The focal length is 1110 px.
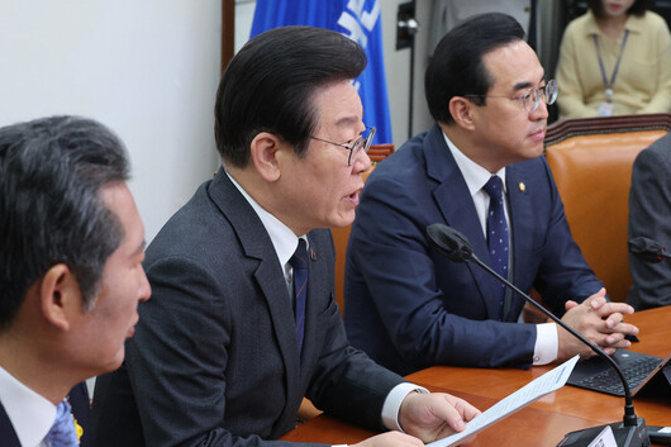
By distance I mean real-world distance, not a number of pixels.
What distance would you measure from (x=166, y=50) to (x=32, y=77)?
2.01ft

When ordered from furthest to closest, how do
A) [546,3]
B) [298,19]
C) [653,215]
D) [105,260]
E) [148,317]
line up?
[546,3] → [298,19] → [653,215] → [148,317] → [105,260]

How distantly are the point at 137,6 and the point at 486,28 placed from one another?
114cm

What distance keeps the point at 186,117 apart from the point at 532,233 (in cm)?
137

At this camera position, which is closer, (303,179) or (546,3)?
(303,179)

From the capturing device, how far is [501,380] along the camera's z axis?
2076mm

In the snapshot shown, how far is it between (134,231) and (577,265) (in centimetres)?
160

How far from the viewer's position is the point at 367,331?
2.42 meters

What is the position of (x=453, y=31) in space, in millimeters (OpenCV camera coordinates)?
(270, -438, 2543)

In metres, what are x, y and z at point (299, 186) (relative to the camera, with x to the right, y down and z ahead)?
(-0.06, -0.06, 1.75)

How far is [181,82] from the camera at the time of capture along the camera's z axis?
3.43 metres

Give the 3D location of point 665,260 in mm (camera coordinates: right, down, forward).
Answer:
(826, 92, 2772)

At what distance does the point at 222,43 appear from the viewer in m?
3.58

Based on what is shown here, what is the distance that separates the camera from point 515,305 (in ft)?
8.18

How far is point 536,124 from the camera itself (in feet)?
8.12

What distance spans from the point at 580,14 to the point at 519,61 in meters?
3.11

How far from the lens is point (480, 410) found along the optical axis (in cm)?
189

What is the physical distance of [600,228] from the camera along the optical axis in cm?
318

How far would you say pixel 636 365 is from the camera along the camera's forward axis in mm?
2096

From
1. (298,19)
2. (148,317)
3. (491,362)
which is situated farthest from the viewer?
(298,19)

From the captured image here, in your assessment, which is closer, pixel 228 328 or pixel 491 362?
pixel 228 328

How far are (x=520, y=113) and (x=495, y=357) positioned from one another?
2.00ft

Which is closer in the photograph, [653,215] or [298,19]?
[653,215]
